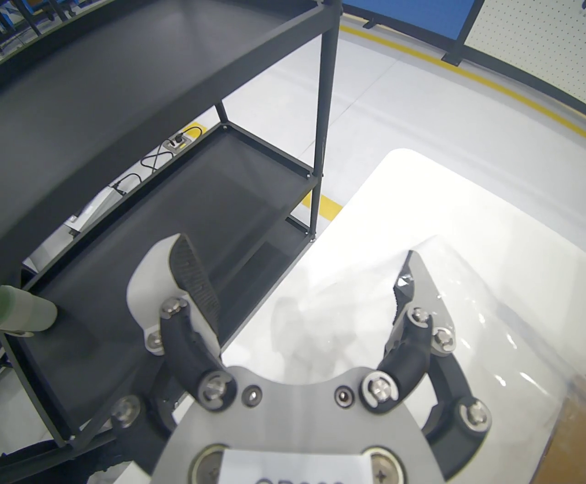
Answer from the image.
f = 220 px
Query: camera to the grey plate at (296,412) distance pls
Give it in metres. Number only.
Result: 0.053
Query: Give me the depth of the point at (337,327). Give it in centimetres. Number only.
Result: 21.5
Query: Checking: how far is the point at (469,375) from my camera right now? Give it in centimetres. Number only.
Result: 19.5
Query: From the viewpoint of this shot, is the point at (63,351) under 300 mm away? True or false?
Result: False
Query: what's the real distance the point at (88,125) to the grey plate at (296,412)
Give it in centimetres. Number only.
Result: 28.6
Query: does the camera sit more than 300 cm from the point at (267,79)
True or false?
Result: False
